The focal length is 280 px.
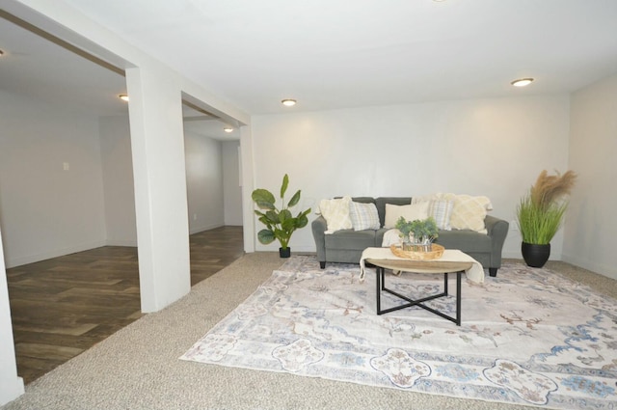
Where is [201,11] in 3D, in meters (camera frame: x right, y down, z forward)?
(-0.71, -1.29, 1.84)

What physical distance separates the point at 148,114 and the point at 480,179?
4.26 m

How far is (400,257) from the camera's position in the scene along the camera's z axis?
2.27 m

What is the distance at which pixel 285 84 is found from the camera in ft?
10.6

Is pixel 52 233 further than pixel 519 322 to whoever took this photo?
Yes

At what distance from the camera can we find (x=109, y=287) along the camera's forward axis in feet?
9.95

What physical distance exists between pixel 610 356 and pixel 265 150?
14.2ft

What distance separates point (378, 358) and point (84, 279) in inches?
136

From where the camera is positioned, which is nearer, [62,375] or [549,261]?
[62,375]

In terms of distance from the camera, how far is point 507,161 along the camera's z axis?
397cm

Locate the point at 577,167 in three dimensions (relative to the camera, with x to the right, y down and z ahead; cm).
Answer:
(351, -49, 361)

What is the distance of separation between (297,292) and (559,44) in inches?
127

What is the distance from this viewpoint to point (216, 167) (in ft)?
24.5

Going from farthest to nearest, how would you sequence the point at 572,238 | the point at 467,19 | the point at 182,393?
the point at 572,238, the point at 467,19, the point at 182,393

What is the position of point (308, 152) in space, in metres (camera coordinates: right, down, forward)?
(-0.01, -0.85, 4.55)

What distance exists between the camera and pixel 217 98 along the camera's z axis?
140 inches

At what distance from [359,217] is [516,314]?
1.94 metres

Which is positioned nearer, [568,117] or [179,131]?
[179,131]

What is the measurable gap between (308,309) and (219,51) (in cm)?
237

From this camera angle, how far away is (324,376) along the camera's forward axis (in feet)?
5.15

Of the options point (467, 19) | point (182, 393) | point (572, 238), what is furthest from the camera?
point (572, 238)

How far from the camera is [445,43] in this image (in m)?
2.32

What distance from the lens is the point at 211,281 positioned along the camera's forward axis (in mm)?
3203
